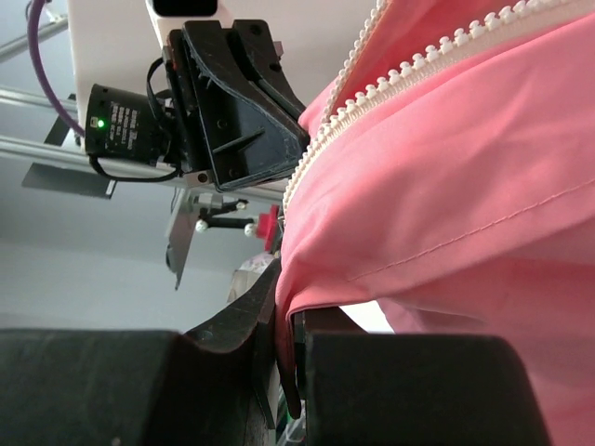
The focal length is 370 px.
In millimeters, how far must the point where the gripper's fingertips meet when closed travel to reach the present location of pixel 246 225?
1378

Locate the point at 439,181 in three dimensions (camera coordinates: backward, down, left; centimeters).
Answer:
(-9.0, -1.0, -3.3)

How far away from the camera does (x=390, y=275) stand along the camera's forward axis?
0.099 metres

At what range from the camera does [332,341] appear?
33mm

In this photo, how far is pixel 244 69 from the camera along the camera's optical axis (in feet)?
0.715

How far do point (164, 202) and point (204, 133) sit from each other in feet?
8.377

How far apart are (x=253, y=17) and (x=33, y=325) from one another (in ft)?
9.141

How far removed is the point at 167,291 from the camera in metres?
2.745

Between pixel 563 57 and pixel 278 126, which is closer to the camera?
pixel 563 57

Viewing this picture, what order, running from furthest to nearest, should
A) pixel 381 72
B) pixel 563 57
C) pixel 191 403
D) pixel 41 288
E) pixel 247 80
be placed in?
1. pixel 41 288
2. pixel 247 80
3. pixel 381 72
4. pixel 563 57
5. pixel 191 403

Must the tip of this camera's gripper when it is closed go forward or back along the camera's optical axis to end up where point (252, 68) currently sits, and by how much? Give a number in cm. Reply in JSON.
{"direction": "forward", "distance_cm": 6.2}

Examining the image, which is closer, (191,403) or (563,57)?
(191,403)

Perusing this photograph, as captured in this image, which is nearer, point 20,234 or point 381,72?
point 381,72

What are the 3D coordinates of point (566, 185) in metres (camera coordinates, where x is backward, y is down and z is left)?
(-0.083, -0.008, -0.060)

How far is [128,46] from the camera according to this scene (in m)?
0.611

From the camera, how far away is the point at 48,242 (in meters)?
2.701

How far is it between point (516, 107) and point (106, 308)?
300.2 centimetres

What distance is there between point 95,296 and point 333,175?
3.009 metres

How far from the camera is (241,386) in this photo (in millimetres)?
50

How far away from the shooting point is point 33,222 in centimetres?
261.0

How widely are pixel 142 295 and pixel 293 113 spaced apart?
285.4cm

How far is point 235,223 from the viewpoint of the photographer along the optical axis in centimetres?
149.8

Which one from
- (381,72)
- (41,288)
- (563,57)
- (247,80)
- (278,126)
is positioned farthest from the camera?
(41,288)

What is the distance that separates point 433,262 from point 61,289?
3.122 meters

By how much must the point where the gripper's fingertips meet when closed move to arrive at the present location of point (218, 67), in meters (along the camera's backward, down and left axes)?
(-0.055, -0.105, 0.043)

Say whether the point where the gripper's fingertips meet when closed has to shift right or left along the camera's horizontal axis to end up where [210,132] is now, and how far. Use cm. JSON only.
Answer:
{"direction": "left", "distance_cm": 5.1}

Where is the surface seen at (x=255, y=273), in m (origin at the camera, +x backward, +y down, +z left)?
(-0.912, 0.133, 0.126)
